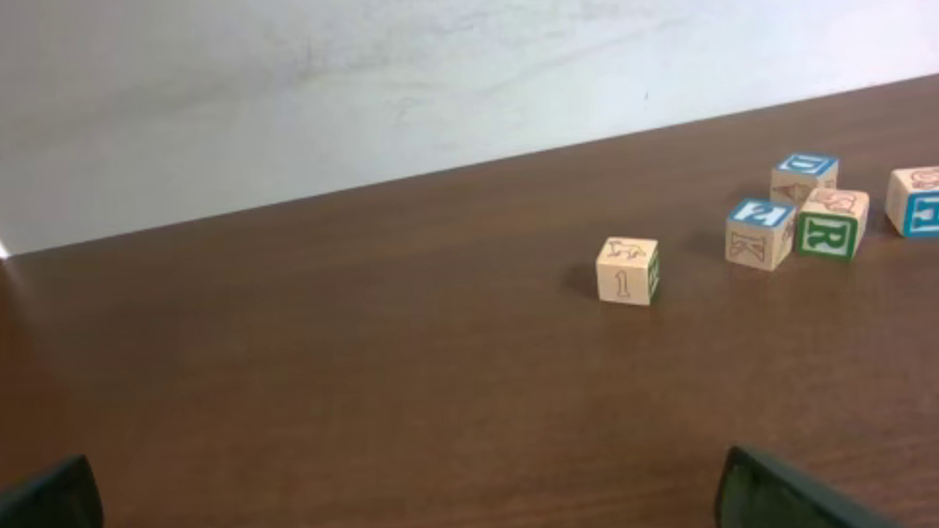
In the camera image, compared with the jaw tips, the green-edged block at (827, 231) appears higher.
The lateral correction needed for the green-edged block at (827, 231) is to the right.
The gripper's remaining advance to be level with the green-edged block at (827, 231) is 10.7 inches.
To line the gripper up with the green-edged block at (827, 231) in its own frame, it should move 9.7 inches right and 2.9 inches down.
